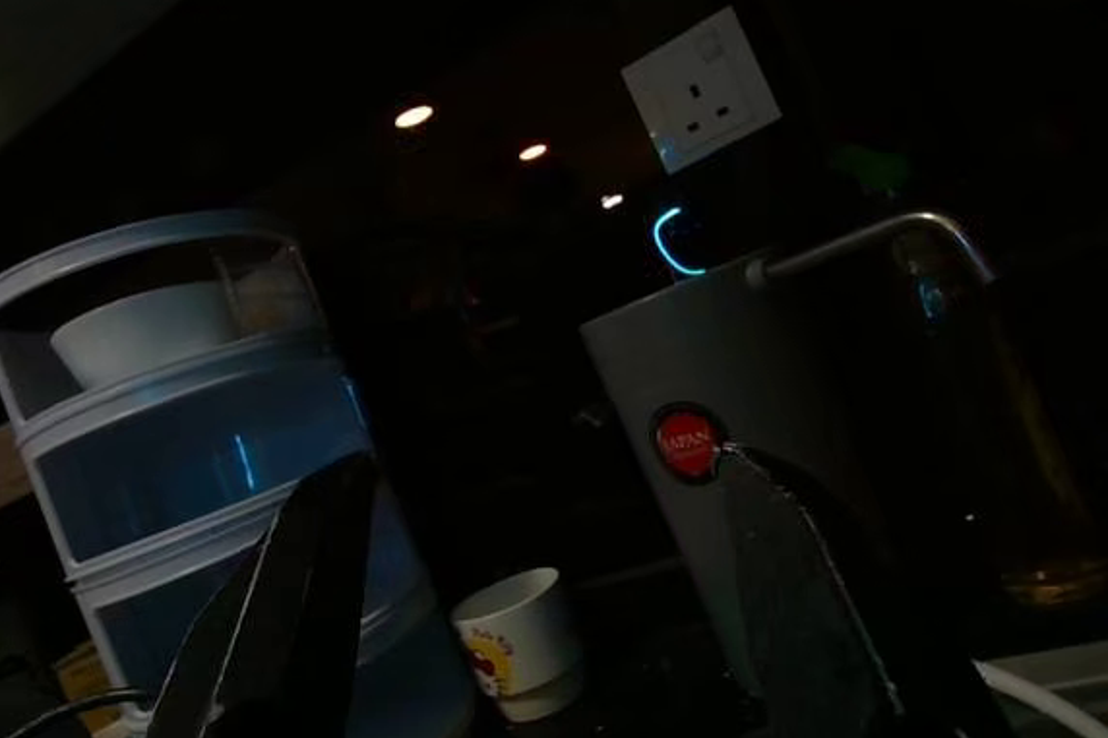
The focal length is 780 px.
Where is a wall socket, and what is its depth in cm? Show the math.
Pixel: (706, 84)
Edge pixels: (673, 40), (727, 144)
Apparent size = sqrt((727 - 673)**2 + (144 - 40)**2) = 117 px
True size ~ 8.9 cm
Distance from the camera = focal length * true size / apparent size = 780 * 8.9 / 117 = 59.3 cm
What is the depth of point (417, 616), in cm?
55.2
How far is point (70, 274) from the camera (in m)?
0.524
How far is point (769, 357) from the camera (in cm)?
41.8
